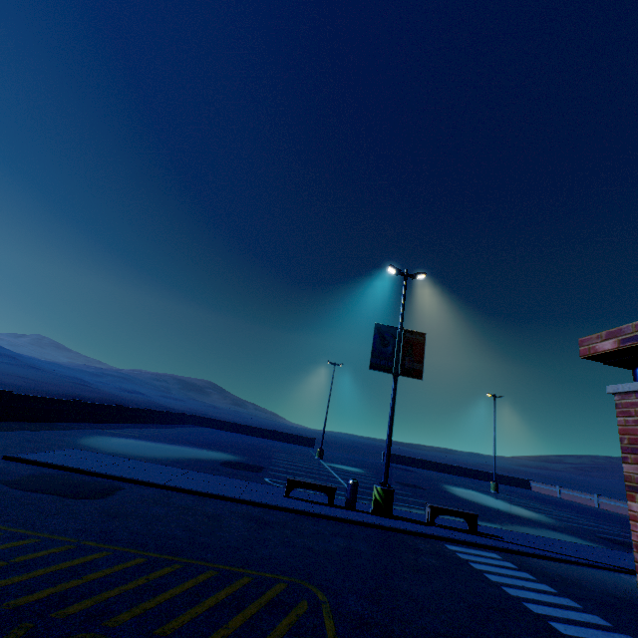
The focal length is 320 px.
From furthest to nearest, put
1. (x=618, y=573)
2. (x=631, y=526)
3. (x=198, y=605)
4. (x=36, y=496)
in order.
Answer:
(x=618, y=573) → (x=36, y=496) → (x=198, y=605) → (x=631, y=526)

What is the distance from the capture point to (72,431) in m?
17.9

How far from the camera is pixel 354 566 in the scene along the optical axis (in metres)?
6.57

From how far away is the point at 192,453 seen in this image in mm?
18547

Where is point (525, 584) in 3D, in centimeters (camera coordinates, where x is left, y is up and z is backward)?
(-485, -623, -748)

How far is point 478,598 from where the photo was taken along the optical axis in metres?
6.20

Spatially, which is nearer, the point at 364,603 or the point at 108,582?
the point at 108,582

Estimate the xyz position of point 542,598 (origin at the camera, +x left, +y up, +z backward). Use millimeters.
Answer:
(-4790, -5985, -6828)

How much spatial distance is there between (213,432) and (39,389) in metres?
18.9

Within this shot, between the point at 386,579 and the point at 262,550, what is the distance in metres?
2.50

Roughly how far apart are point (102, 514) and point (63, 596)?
10.6 feet

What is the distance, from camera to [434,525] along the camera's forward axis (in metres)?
11.2

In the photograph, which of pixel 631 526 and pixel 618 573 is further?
pixel 618 573

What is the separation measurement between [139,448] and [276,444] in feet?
91.2

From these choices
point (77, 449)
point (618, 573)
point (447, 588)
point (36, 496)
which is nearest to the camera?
point (447, 588)

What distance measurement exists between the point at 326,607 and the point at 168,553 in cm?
284

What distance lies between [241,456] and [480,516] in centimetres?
1454

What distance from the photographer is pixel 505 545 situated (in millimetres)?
10344

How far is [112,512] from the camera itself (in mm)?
6934

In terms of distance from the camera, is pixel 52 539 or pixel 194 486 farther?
pixel 194 486

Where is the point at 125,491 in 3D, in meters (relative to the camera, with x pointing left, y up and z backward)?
(5.23, -4.67, -8.61)

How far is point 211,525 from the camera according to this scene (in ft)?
24.0

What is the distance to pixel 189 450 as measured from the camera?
19.6 m
